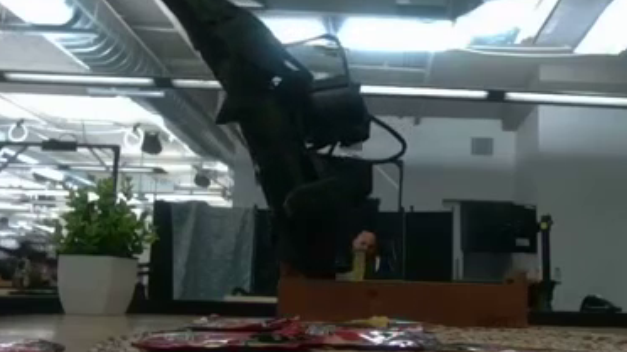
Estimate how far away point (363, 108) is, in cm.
59.2
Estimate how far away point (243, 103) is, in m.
0.542
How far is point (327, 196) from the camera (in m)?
0.475
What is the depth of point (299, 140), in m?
0.552
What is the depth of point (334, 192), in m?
0.477
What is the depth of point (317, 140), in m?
0.589
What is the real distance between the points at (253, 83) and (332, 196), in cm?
15.8
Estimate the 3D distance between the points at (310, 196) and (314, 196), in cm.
0.3
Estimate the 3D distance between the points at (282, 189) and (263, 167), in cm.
2.8
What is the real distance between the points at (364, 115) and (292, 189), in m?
0.166
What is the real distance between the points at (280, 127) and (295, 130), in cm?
1.8
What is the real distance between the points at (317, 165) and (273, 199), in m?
0.055
